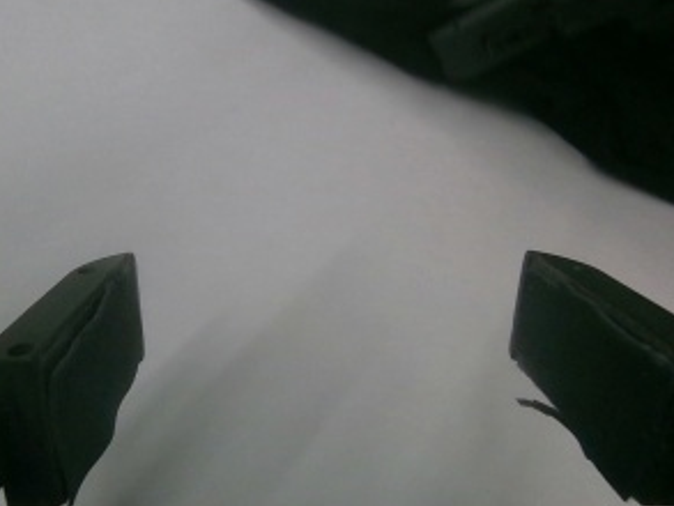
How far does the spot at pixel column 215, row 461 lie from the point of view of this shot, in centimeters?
11.6 cm.

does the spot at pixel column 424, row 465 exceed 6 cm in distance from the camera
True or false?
True.

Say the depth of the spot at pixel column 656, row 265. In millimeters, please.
202 mm.

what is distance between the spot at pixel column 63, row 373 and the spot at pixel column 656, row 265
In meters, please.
0.209 m.

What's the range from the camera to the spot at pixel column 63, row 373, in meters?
0.063 m.

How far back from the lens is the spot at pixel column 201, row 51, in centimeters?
19.4 cm.

